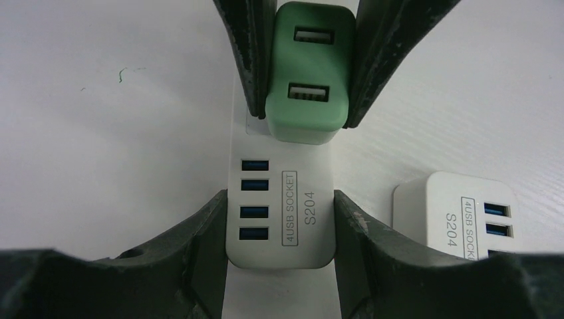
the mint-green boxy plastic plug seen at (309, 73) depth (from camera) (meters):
0.086
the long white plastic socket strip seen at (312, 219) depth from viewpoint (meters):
0.127
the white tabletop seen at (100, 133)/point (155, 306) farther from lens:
white tabletop seen at (100, 133)
